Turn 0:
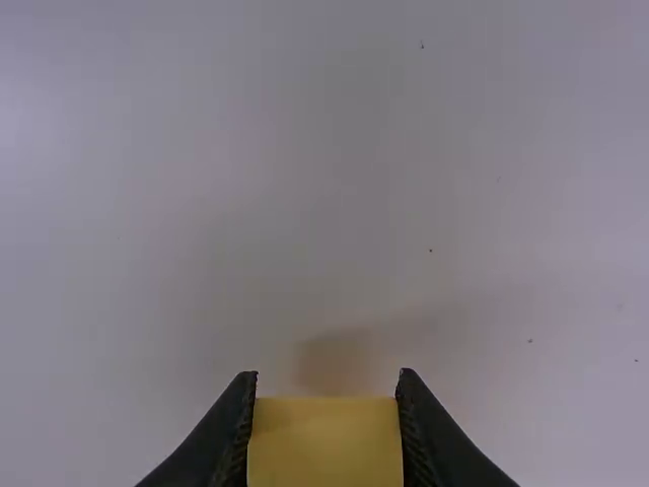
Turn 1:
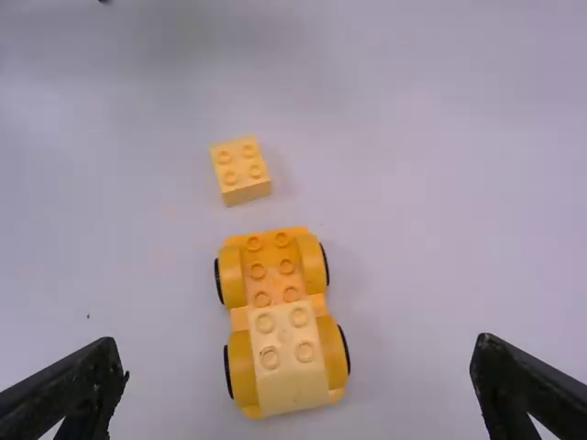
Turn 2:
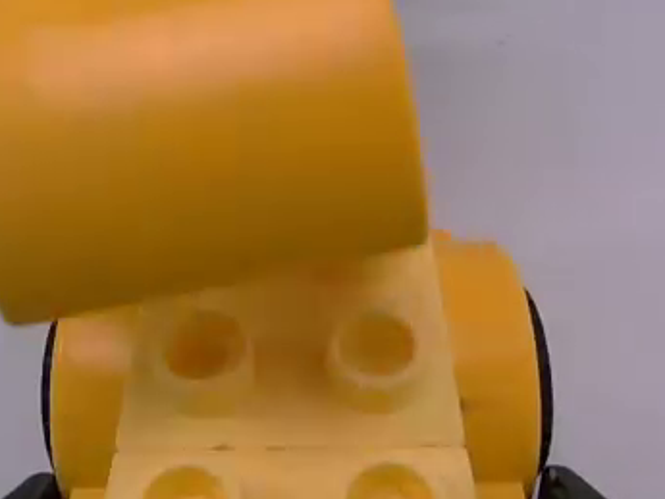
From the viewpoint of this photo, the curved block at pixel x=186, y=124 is 5.3 cm away.
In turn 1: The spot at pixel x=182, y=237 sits 22.5 cm from the camera.
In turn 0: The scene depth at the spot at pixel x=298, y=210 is 9.0 cm.
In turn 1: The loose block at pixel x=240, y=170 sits 22.5 cm from the camera.
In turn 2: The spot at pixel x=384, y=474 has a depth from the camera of 6.4 cm.
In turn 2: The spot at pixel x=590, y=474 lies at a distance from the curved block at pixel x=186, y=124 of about 8.4 cm.
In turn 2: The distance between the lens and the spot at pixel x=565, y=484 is 8.2 cm.
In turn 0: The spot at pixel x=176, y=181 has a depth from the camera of 8.8 cm.
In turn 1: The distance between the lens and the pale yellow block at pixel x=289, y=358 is 16.0 cm.
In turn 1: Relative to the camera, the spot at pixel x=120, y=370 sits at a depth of 9.6 cm.
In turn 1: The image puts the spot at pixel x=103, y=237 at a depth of 22.3 cm.
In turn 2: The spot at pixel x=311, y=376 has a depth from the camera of 7.0 cm.
